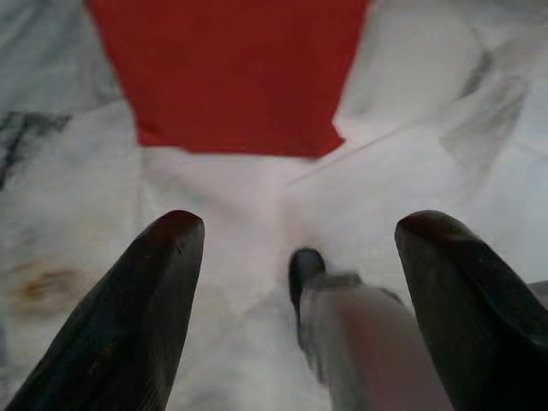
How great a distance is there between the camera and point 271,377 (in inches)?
25.14

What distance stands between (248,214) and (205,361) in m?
0.287

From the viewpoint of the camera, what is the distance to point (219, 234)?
641 millimetres

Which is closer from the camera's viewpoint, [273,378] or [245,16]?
[245,16]

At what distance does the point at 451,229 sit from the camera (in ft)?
0.273

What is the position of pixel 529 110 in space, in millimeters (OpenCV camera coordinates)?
(462, -170, 624)

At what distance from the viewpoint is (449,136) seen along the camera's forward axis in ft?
2.056

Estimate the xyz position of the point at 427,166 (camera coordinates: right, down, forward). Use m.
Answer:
(0.277, -0.069, 0.628)

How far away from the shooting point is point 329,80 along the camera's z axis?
0.450 meters

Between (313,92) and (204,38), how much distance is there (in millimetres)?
155

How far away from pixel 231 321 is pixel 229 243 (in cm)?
14.4

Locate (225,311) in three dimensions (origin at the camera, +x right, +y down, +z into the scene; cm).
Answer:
(-9.2, 19.7, 64.1)

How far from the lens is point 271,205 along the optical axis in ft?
2.091

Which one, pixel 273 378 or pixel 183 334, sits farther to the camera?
pixel 273 378

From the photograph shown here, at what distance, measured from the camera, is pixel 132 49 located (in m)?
0.432

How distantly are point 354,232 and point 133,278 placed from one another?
1.945 feet

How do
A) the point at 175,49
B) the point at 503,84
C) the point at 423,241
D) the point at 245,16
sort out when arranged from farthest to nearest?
the point at 503,84, the point at 175,49, the point at 245,16, the point at 423,241

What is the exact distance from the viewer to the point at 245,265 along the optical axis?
2.098 ft

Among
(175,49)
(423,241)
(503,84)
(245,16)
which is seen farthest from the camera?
(503,84)

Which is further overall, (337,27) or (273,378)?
(273,378)

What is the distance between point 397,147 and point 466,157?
0.415 feet

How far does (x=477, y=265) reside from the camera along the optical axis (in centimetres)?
6.8

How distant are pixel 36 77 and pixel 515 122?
3.082ft
